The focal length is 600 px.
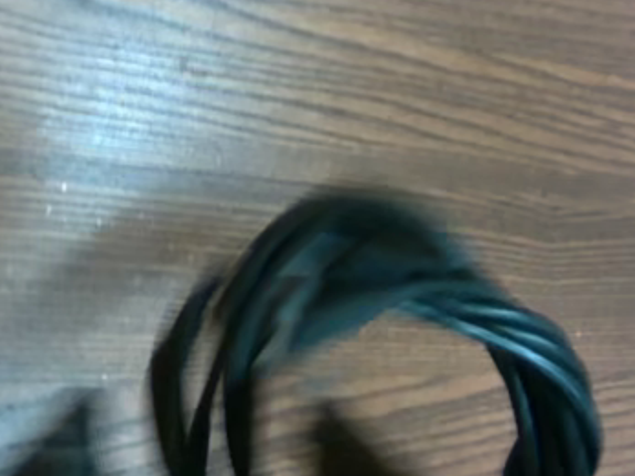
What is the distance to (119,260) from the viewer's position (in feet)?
0.765

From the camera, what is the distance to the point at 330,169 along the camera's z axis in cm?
27.3

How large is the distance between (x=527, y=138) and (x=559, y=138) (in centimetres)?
2.1

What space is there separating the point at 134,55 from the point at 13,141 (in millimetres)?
58

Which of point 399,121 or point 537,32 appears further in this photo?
point 537,32

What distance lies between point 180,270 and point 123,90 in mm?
77

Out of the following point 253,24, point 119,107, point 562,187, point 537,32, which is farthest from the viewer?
point 562,187

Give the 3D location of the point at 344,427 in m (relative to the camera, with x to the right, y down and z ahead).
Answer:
(0.003, 0.026, 0.083)

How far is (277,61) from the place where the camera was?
0.254 m

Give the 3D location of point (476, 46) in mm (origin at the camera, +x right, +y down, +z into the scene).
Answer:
(76, -93, 301)

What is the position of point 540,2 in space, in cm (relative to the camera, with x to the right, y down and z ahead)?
(11.0, -11.9, 31.6)

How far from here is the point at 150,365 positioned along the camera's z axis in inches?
9.66

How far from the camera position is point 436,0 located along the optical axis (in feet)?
0.944

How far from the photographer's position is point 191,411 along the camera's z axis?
0.255 metres

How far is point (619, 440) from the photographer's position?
1.257ft

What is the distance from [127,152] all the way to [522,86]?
7.99 inches

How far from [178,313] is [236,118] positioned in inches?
3.41

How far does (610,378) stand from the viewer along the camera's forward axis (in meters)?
0.373

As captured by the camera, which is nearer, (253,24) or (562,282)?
(253,24)

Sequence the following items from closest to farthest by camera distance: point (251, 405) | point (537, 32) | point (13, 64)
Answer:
1. point (13, 64)
2. point (251, 405)
3. point (537, 32)

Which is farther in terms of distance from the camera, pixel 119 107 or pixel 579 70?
pixel 579 70

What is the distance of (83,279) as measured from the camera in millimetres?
227

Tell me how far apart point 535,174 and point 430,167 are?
0.213ft
